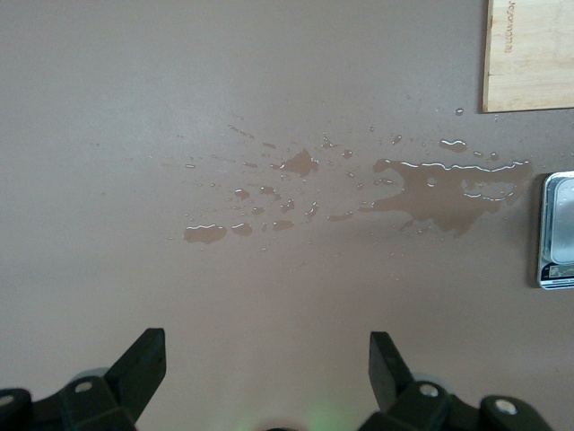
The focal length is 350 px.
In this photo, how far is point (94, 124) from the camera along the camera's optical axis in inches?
21.82

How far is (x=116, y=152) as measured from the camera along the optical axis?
0.56m

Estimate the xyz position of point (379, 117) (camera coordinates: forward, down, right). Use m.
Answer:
(0.554, -0.163, 0.144)

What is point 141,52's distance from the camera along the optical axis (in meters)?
0.53

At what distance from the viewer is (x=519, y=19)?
0.51 m

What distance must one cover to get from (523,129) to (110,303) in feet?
2.51

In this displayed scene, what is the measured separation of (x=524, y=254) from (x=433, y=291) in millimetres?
169

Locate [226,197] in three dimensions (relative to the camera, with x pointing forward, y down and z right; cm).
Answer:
(58.2, -3.6, -10.6)

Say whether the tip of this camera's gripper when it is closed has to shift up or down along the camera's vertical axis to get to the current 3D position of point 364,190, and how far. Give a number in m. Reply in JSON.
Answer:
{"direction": "up", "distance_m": 0.110}

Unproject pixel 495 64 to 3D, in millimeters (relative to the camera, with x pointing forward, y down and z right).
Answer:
(524, -236, 313)

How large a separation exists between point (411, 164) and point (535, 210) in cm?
23.4

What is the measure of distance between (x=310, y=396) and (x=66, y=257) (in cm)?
51.6

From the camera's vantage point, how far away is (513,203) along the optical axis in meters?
0.59

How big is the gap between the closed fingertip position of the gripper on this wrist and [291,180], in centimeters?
43.1

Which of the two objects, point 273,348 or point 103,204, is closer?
point 103,204

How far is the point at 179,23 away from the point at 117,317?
50.9 centimetres

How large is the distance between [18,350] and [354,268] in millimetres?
641

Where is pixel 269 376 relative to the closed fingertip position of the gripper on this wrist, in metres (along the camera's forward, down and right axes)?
(0.495, 0.237, -0.028)

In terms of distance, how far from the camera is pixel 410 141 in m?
0.56

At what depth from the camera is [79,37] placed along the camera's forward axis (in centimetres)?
52.5

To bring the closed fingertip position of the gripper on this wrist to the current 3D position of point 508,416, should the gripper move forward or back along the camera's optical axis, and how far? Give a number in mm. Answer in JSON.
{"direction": "back", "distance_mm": 73}

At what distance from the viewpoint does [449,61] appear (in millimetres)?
535

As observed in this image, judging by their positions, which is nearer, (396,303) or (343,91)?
(343,91)

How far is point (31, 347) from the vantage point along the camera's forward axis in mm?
643

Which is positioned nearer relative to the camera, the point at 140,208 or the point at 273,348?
the point at 140,208
